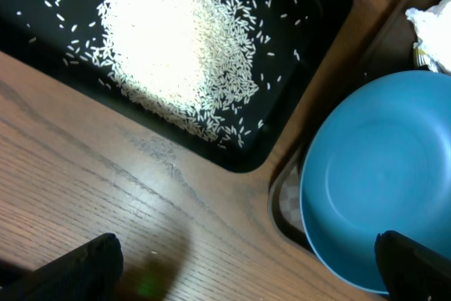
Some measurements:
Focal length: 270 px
Q1. To get to the black tray at (4, 32), what vertical direction in the photo does the dark-blue bowl at (407, 170) need to move in?
[A] down
[B] up
A1. [B] up

Q2. Does the dark-blue bowl at (407, 170) need moving right or left to be centred horizontally in the frame?
[A] left
[B] right
A2. [A] left

Q3. Is the gripper to the right of the black tray at (4, 32)?
[A] No
[B] Yes
A3. [B] Yes

Q4. If we drive the gripper forward 300 millimetres, do the fingertips go past the point where they'd be even with the dark-blue bowl at (407, 170)?
[A] Yes
[B] No
A4. [A] Yes

